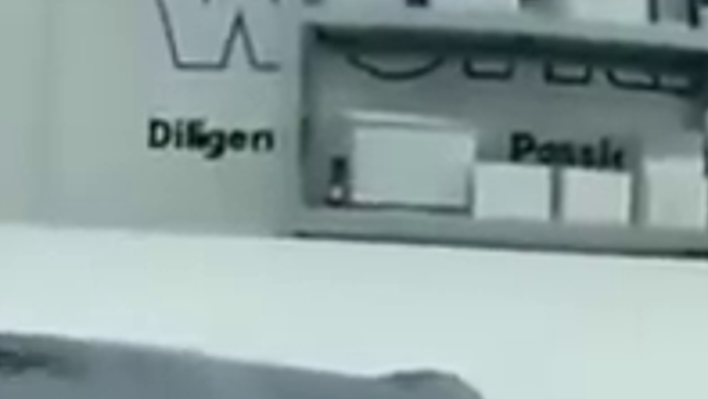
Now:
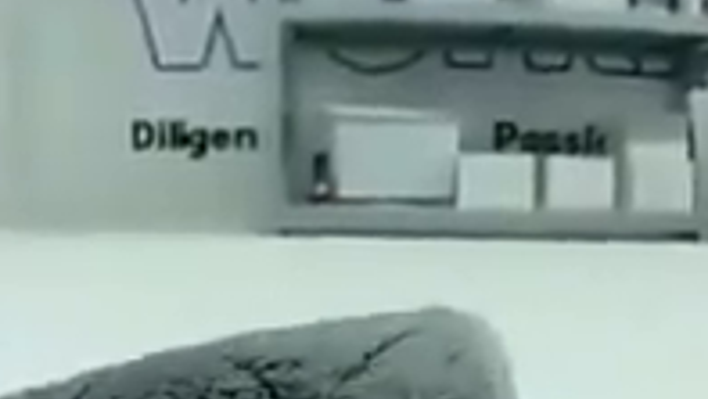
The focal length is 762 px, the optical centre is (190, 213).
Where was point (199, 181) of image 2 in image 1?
[215, 181]
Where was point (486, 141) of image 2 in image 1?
[504, 152]
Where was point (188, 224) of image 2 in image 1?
[202, 224]
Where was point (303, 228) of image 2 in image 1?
[318, 231]
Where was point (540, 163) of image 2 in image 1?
[556, 175]
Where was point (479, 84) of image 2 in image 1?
[499, 94]
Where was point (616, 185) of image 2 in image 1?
[632, 199]
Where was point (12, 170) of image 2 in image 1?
[28, 164]
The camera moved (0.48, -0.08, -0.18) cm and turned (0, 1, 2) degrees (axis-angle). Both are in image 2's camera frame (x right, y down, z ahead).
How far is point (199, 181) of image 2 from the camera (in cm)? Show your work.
Match in image 1: (215, 181)
Lens distortion: small
Corrected for the turn = (215, 181) rotated by (0, -1, -2) degrees = (201, 180)
Shift in x = 201 − 199 = 2 px, too small to triangulate
Estimated depth ≈ 272.3 cm
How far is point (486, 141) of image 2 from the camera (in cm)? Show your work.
Match in image 1: (504, 152)
Lens distortion: too large to triangulate
Estimated depth ≈ 251.4 cm
